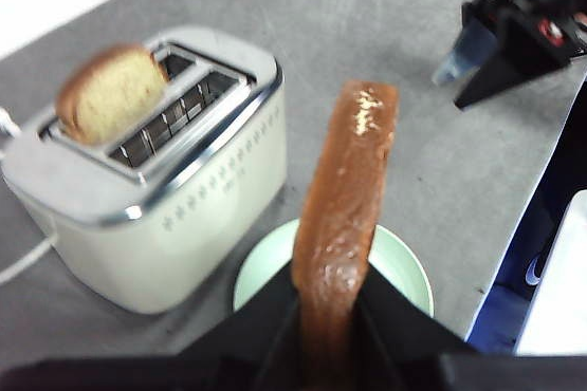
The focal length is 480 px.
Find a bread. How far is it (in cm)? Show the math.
Position in the image: (115, 89)
Opposite edges: (63, 128), (155, 60)
Apparent span = √((155 - 63)² + (128 - 60)²) = 114 px
Actual span ≈ 9.9 cm
Distance from the camera = focal length · actual span / apparent span = 480 · 9.9 / 114 = 41.7 cm
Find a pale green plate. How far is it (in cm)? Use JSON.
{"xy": [390, 256], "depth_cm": 52.2}
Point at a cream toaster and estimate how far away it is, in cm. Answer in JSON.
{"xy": [142, 212], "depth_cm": 36.4}
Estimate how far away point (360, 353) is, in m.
0.10
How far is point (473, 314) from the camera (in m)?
0.50
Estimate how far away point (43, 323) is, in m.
0.48
